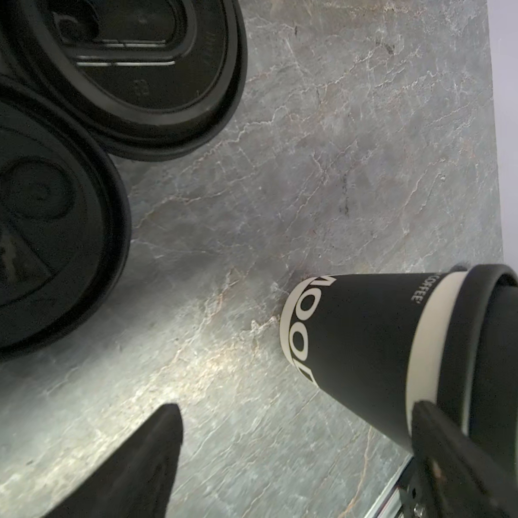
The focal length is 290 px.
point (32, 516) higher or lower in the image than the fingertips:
Lower.
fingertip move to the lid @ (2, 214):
84 millimetres to the left, then 59 millimetres up, then 21 millimetres forward.
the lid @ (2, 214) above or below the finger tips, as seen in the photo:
Above.
